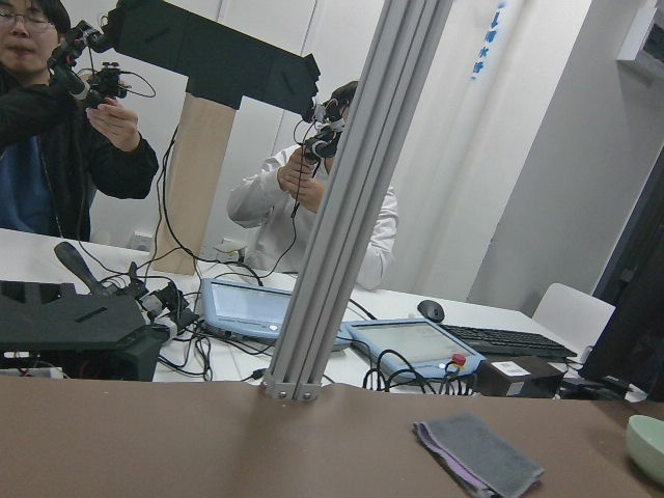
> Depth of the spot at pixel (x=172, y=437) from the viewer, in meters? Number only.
0.467
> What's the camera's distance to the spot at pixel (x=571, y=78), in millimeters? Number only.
2208
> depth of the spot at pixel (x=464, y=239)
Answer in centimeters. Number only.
251.5
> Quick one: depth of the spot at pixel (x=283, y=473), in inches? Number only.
18.5
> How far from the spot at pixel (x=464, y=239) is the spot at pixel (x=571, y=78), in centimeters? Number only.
89.1
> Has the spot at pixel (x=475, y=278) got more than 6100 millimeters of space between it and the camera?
no
